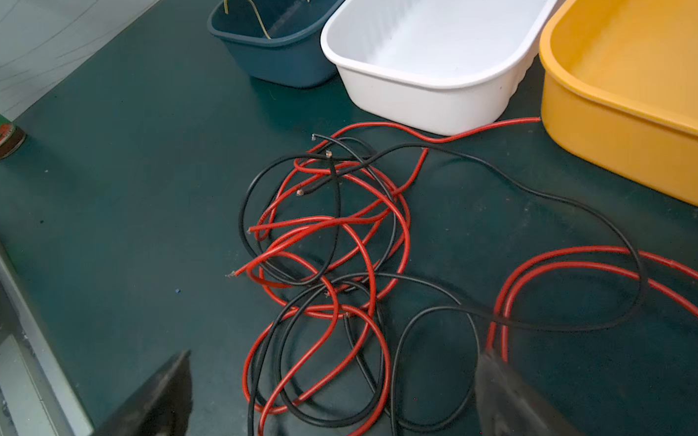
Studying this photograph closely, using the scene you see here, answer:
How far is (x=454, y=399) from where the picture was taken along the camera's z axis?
189 mm

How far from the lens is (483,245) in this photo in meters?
0.22

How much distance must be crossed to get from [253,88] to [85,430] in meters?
0.32

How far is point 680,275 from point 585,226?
0.05m

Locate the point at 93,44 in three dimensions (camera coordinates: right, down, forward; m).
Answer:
(-0.477, -0.303, 0.565)

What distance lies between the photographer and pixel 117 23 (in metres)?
0.58

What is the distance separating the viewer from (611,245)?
8.01 inches

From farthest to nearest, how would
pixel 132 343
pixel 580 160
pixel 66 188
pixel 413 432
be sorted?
pixel 66 188
pixel 132 343
pixel 580 160
pixel 413 432

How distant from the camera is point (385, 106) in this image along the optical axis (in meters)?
0.27

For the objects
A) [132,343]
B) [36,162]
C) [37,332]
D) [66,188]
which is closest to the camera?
[132,343]

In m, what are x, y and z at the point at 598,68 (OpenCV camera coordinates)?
(0.193, -0.110, 0.258)

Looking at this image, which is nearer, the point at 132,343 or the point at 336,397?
the point at 336,397

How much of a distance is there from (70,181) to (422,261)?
1.349ft

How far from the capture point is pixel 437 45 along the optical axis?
321 mm

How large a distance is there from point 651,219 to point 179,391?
0.25 meters

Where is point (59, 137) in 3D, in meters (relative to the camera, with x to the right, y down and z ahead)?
(-0.404, -0.106, 0.433)

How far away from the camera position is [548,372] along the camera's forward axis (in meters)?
0.18

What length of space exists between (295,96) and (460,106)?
18.4 cm

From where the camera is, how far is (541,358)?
18.7cm

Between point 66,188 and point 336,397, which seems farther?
point 66,188

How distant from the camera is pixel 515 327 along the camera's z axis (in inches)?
7.34

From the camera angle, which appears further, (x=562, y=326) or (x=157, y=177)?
(x=157, y=177)

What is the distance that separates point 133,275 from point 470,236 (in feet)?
0.90
